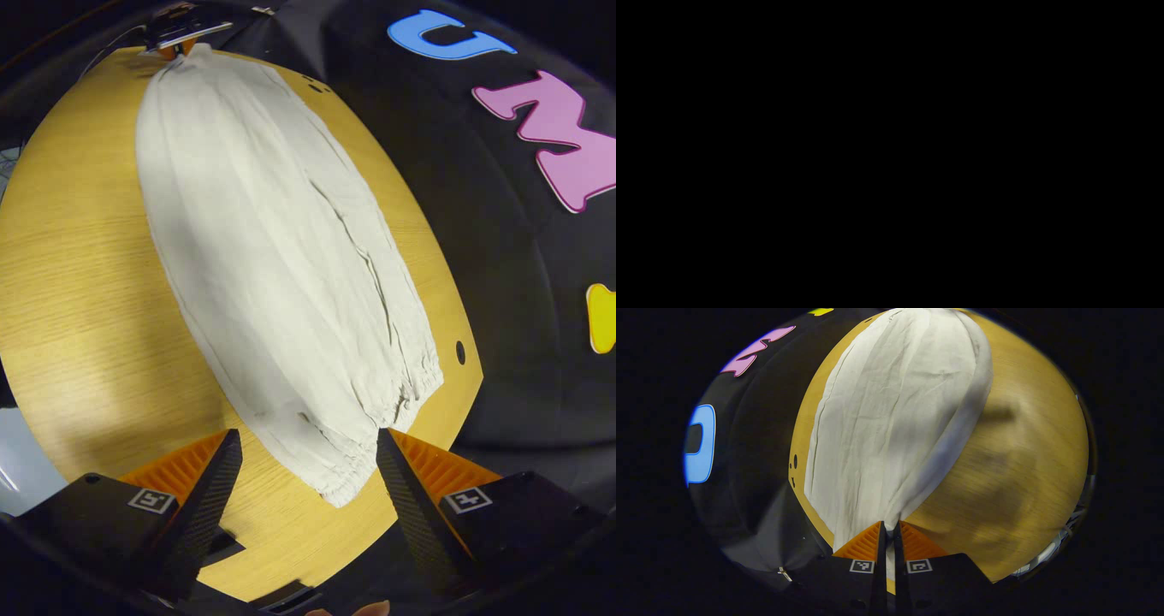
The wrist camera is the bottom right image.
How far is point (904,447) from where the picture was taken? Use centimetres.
12.8

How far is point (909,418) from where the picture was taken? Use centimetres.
12.4

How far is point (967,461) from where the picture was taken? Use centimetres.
9.5

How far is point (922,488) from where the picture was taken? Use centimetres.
11.8

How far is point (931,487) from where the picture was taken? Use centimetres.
11.4

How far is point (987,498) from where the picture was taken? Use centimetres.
8.3

